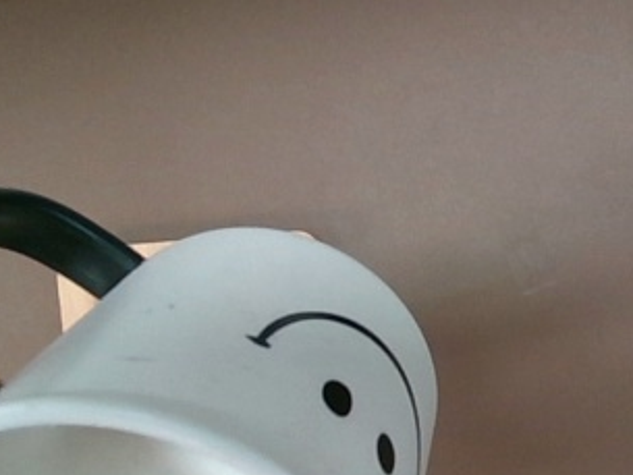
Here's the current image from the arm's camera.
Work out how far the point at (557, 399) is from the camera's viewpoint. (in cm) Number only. 46.7
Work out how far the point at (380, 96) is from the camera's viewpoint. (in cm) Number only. 48.7
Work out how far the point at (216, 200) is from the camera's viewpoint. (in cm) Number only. 50.6
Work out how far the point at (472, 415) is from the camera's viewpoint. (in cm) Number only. 47.8
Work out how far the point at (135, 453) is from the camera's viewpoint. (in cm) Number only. 20.1
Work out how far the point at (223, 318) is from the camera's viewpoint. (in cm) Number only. 14.4
